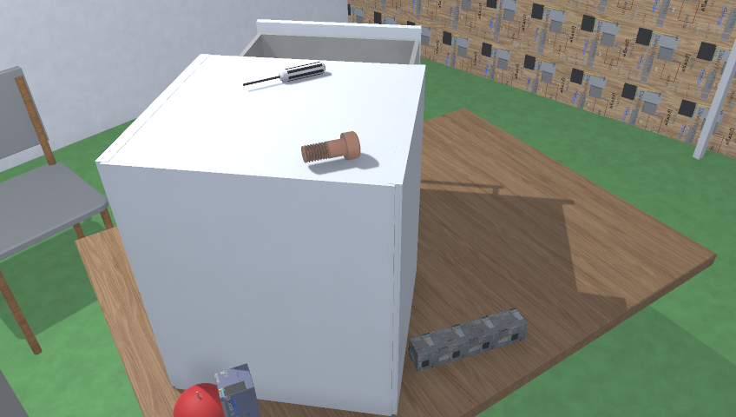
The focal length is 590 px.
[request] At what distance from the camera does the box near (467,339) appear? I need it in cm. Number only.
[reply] 93.1
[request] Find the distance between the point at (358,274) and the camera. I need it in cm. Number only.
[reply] 70.8
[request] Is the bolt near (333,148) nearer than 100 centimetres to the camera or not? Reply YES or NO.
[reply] YES.
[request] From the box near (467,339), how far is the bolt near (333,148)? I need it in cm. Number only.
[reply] 43.7
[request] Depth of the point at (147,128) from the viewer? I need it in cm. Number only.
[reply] 73.4
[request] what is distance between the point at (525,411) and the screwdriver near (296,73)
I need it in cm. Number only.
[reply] 149.7
